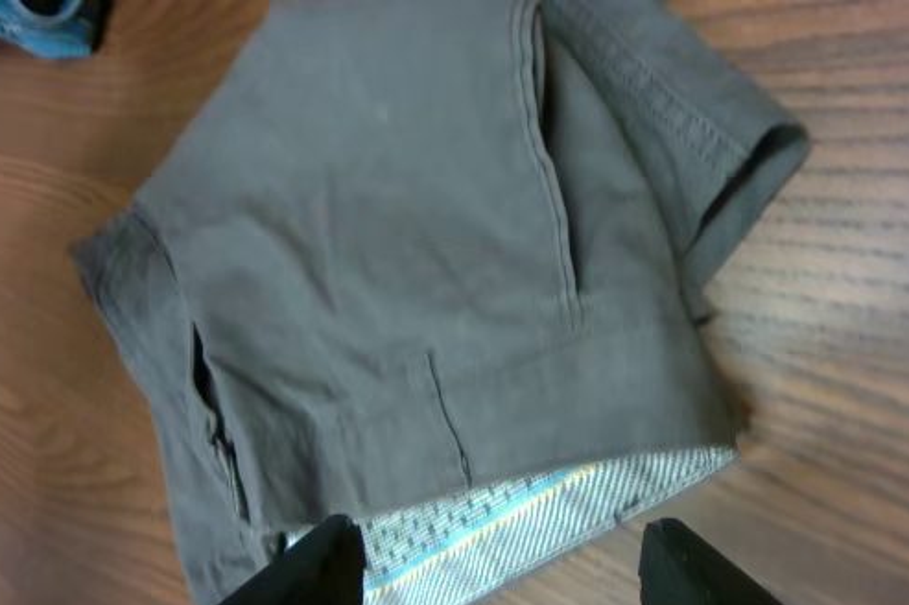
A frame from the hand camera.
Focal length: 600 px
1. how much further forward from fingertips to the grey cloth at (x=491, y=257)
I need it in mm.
129 mm
